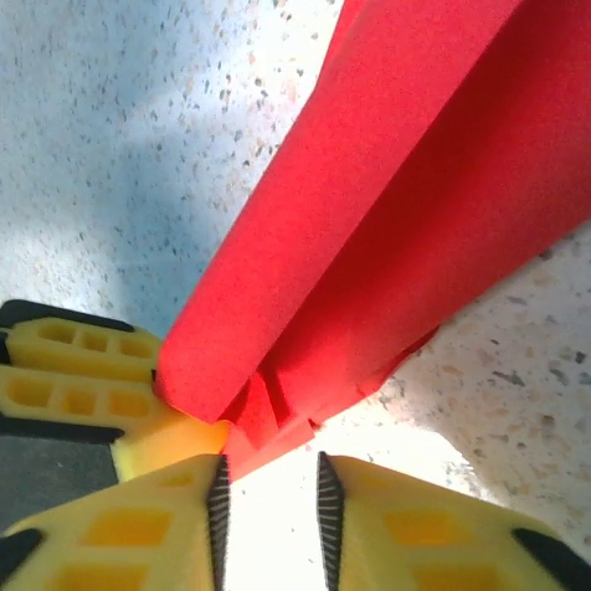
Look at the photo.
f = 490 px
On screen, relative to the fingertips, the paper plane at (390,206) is higher.
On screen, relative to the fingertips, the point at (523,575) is lower.
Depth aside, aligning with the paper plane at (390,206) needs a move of 2 cm right and 5 cm up.
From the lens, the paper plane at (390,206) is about 8 cm away.
